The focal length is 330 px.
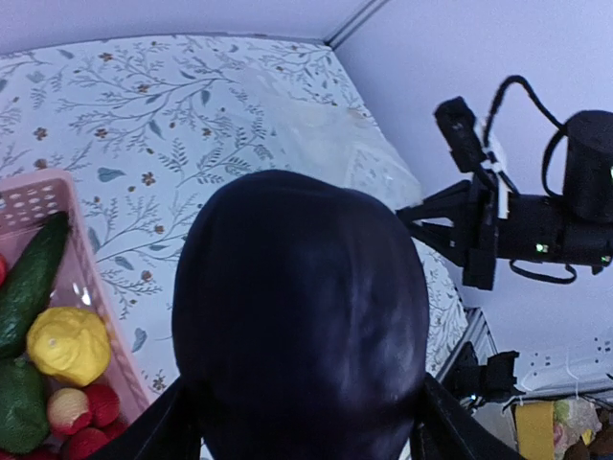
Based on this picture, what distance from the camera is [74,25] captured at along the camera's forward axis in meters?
0.304

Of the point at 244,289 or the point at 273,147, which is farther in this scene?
the point at 273,147

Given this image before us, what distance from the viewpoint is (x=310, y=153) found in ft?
1.665

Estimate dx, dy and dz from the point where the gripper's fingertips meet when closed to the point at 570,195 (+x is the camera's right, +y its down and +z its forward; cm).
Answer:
(18.8, -7.3, 8.3)

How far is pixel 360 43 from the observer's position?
0.673 metres

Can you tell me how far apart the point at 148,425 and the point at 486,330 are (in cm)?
82.0

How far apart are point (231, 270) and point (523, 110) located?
0.646 meters

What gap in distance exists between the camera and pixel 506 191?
0.689 ft

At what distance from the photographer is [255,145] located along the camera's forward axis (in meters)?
0.446

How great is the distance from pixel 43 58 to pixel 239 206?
0.433 m

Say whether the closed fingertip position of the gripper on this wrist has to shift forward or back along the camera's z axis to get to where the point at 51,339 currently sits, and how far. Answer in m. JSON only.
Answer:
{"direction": "forward", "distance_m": 0.076}

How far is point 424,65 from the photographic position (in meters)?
0.595

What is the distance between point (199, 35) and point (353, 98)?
33.8 centimetres

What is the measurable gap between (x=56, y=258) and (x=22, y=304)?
5.3cm

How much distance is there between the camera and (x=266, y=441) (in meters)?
0.060

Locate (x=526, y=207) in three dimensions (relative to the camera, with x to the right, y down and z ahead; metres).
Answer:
(0.176, -0.014, 0.216)

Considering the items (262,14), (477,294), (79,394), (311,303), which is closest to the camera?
(311,303)

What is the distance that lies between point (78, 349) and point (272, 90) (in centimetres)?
45.9

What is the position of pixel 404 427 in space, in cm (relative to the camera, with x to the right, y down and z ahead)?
(2.4, 4.7, 6.4)

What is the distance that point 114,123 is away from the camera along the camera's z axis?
1.078 ft

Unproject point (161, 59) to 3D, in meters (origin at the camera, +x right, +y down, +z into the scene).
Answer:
(-0.202, -0.235, 0.394)

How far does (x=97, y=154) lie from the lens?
0.307 meters

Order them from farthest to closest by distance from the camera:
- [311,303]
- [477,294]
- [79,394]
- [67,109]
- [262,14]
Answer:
1. [477,294]
2. [262,14]
3. [67,109]
4. [79,394]
5. [311,303]

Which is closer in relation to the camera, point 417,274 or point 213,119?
point 417,274

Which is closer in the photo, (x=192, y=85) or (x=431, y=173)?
(x=192, y=85)

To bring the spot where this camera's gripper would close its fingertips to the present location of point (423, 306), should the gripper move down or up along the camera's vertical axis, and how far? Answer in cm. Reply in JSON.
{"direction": "up", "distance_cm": 3.2}

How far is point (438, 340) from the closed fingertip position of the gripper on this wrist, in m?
0.555
